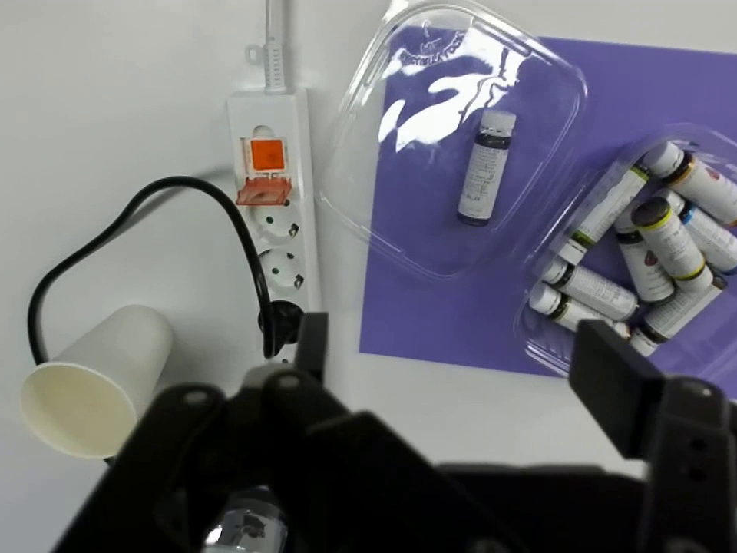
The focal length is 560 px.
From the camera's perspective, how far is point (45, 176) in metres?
0.441

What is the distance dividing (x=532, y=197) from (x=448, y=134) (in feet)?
0.257

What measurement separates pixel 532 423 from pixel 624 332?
130mm

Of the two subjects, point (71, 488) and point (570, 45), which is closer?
point (570, 45)

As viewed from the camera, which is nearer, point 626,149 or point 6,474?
point 626,149

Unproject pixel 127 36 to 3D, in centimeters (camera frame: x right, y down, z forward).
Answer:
(-16.8, -16.7, 38.9)

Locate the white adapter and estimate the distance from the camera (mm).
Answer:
(280, 245), 418 mm

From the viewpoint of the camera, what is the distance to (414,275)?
1.505ft

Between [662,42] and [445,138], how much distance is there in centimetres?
14.8

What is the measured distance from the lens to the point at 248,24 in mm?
381

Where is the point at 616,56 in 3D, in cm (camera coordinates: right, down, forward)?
(16.1, -14.3, 37.3)

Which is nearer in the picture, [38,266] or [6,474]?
[38,266]

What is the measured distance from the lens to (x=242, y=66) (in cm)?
39.3

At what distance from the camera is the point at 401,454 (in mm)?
90

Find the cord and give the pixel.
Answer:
[273, 46]

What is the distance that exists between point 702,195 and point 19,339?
57.9cm

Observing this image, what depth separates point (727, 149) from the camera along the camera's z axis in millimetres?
391

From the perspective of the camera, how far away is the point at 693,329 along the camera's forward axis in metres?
0.453

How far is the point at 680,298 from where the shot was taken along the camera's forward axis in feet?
1.376
